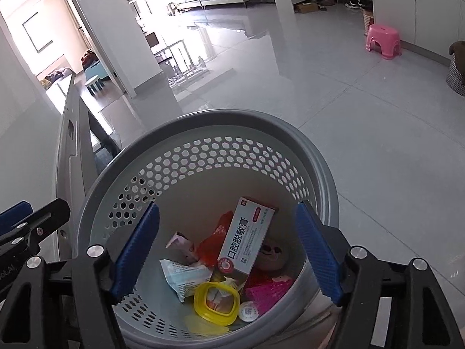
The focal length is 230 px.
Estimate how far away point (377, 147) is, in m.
0.987
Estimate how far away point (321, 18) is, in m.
2.439
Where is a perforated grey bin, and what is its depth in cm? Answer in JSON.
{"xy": [199, 161], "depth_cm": 32.2}
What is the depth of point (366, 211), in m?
0.806
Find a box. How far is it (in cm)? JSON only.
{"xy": [251, 219], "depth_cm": 30.2}
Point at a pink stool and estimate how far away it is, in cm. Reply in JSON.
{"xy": [385, 35], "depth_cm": 137.2}
